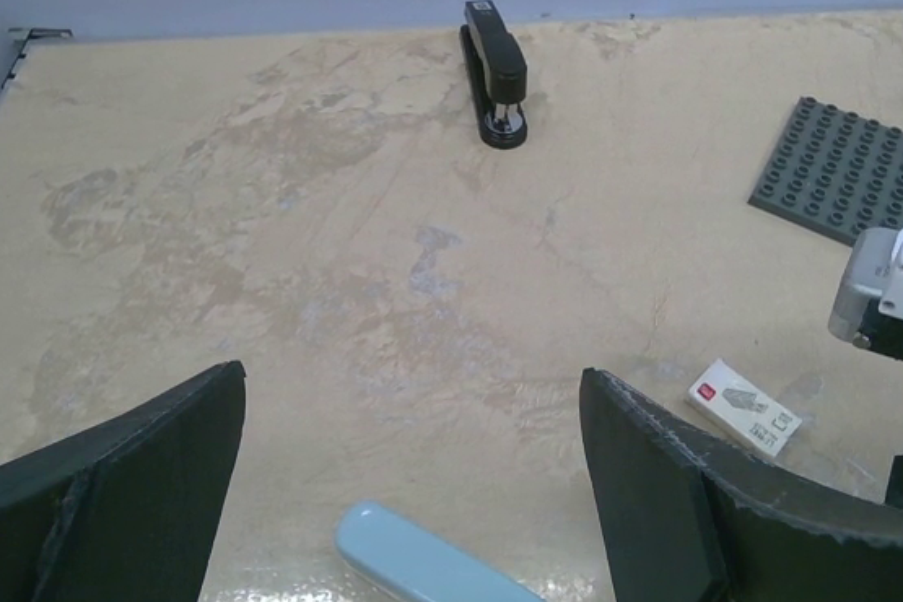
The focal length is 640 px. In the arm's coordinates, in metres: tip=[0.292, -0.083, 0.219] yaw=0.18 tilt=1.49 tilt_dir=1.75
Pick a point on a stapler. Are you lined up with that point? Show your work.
Stapler: pixel (495, 62)
Spot straight below the gripper: (435, 556)
Error right in the image ≈ 0.043 m
Error up in the image ≈ 0.325 m
Image right, in the arm's axes = (cos(yaw), sin(yaw)) = (cos(0.18), sin(0.18)) = (0.984, 0.179)
Image up, in the arm's axes = (-sin(yaw), cos(yaw)) = (-0.179, 0.984)
Move = error right × image right + error up × image up = 0.043 × (0.984, 0.179) + 0.325 × (-0.179, 0.984) = (-0.016, 0.327) m
Target = tip + move = (0.292, -0.083) + (-0.016, 0.327) = (0.276, 0.244) m
Distance to move = √((-0.016)² + 0.327²) = 0.327 m
Lined up (within 0.02 m)? 0.327 ≥ 0.02, so no
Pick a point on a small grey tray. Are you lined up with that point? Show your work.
Small grey tray: pixel (843, 174)
Spot straight below the gripper: (435, 556)
Error right in the image ≈ 0.294 m
Error up in the image ≈ 0.263 m
Image right, in the arm's axes = (cos(yaw), sin(yaw)) = (cos(0.18), sin(0.18)) = (0.984, 0.179)
Image up, in the arm's axes = (-sin(yaw), cos(yaw)) = (-0.179, 0.984)
Move = error right × image right + error up × image up = 0.294 × (0.984, 0.179) + 0.263 × (-0.179, 0.984) = (0.242, 0.311) m
Target = tip + move = (0.292, -0.083) + (0.242, 0.311) = (0.534, 0.228) m
Distance to move = √(0.242² + 0.311²) = 0.394 m
Lined up (within 0.02 m)? 0.394 ≥ 0.02, so no
